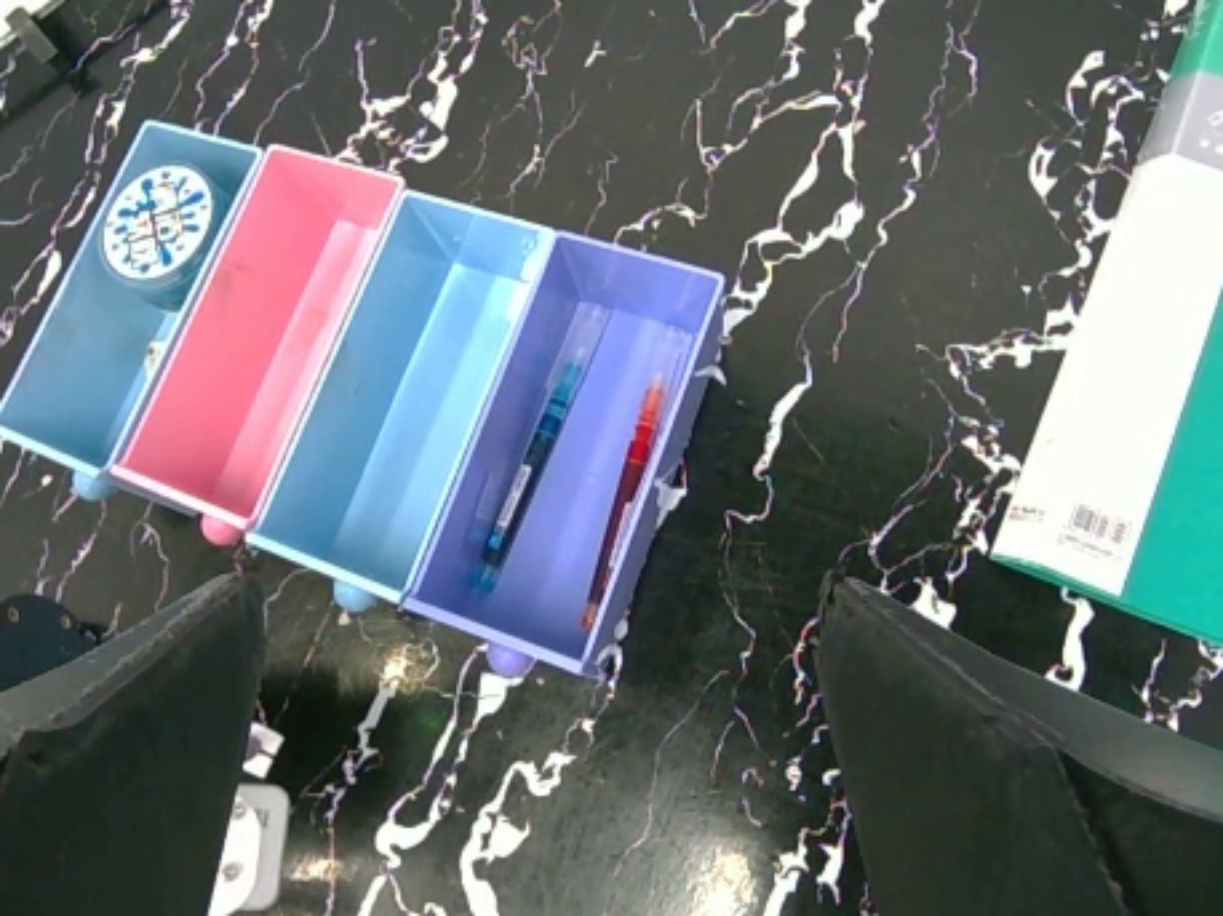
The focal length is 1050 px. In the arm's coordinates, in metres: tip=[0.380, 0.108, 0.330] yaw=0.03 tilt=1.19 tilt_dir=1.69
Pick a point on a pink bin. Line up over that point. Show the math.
Pink bin: pixel (204, 452)
Where the gripper would land: (701, 732)
Gap right in the picture ≈ -0.228 m
Gap up in the picture ≈ 0.133 m
Picture right, in the arm's axes = (cos(yaw), sin(yaw)) = (cos(0.03), sin(0.03)) = (1.000, 0.030)
Picture up, in the arm's axes = (-sin(yaw), cos(yaw)) = (-0.030, 1.000)
Move = gap right * picture right + gap up * picture up = -0.228 * (1.000, 0.030) + 0.133 * (-0.030, 1.000) = (-0.232, 0.126) m
Goal = tip + move = (0.380, 0.108) + (-0.232, 0.126) = (0.148, 0.234) m
Distance to move = sqrt((-0.232)^2 + 0.126^2) = 0.264 m
Lined up to begin with (within 0.02 m)? 0.264 >= 0.02, so no
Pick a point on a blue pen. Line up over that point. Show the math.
Blue pen: pixel (591, 319)
Where the gripper would land: (701, 732)
Gap right in the picture ≈ -0.041 m
Gap up in the picture ≈ 0.189 m
Picture right, in the arm's axes = (cos(yaw), sin(yaw)) = (cos(0.03), sin(0.03)) = (1.000, 0.030)
Picture up, in the arm's axes = (-sin(yaw), cos(yaw)) = (-0.030, 1.000)
Move = gap right * picture right + gap up * picture up = -0.041 * (1.000, 0.030) + 0.189 * (-0.030, 1.000) = (-0.047, 0.188) m
Goal = tip + move = (0.380, 0.108) + (-0.047, 0.188) = (0.333, 0.296) m
Distance to move = sqrt((-0.047)^2 + 0.188^2) = 0.194 m
Lined up to begin with (within 0.02 m)? 0.194 >= 0.02, so no
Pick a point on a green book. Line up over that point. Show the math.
Green book: pixel (1202, 492)
Where the gripper would land: (701, 732)
Gap right in the picture ≈ 0.207 m
Gap up in the picture ≈ 0.088 m
Picture right, in the arm's axes = (cos(yaw), sin(yaw)) = (cos(0.03), sin(0.03)) = (1.000, 0.030)
Picture up, in the arm's axes = (-sin(yaw), cos(yaw)) = (-0.030, 1.000)
Move = gap right * picture right + gap up * picture up = 0.207 * (1.000, 0.030) + 0.088 * (-0.030, 1.000) = (0.204, 0.094) m
Goal = tip + move = (0.380, 0.108) + (0.204, 0.094) = (0.584, 0.202) m
Distance to move = sqrt(0.204^2 + 0.094^2) = 0.225 m
Lined up to begin with (within 0.02 m)? 0.225 >= 0.02, so no
